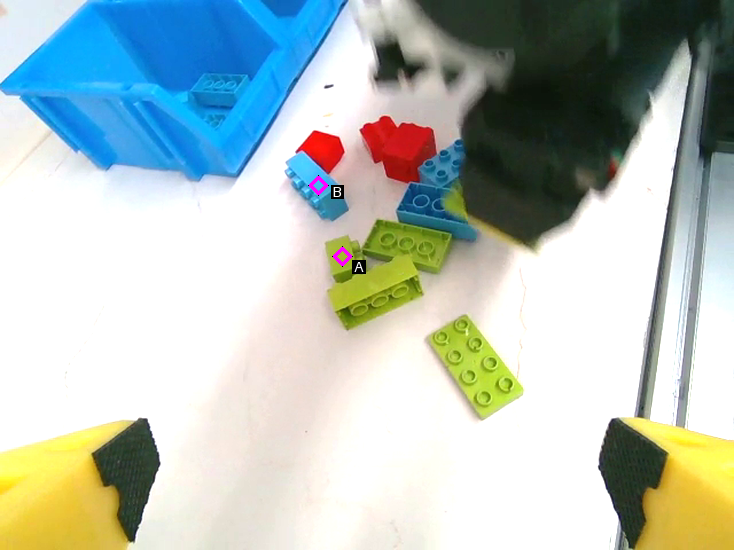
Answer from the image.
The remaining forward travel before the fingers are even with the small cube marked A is 23.5 cm.
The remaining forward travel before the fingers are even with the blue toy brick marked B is 30.3 cm.
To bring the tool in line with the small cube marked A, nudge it left.
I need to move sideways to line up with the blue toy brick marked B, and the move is 4.5 cm to the left.
